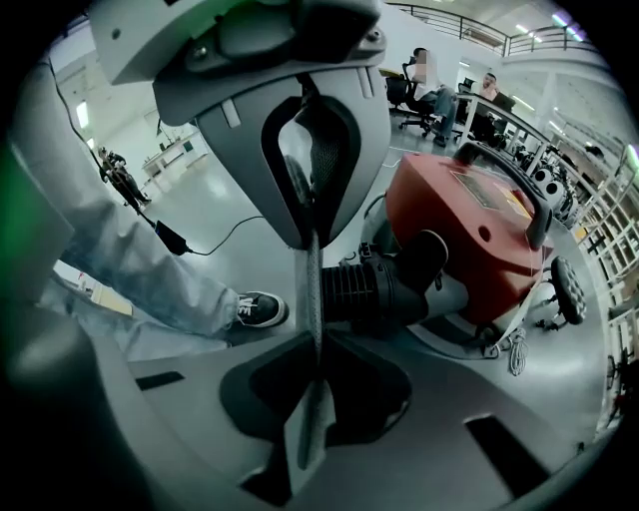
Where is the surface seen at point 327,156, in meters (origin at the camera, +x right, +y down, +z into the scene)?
(0.005, -0.062, 0.085)

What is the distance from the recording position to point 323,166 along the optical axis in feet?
0.30

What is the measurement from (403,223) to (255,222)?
0.70 metres

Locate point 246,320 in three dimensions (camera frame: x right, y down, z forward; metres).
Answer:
(-0.230, 0.206, 0.421)

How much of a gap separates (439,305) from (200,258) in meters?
0.85

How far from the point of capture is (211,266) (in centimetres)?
58.7

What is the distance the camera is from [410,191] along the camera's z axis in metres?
0.13

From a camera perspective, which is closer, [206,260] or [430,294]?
[430,294]

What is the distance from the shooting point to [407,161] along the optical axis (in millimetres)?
132

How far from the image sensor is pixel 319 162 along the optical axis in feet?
0.30

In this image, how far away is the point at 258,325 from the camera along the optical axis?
429 millimetres

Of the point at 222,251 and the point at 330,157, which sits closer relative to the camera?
the point at 330,157

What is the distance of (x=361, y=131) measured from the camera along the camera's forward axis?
6.4cm

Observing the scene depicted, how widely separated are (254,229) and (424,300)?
0.71 m

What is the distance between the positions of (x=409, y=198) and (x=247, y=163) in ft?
0.47

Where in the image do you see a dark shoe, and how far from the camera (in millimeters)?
(256, 309), 430 millimeters

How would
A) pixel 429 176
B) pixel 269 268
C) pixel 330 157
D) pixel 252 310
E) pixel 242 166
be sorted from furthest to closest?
pixel 269 268 > pixel 252 310 > pixel 429 176 > pixel 330 157 > pixel 242 166

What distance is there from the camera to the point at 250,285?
0.53m

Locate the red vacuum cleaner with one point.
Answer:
[479,240]

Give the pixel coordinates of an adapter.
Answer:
(166, 238)
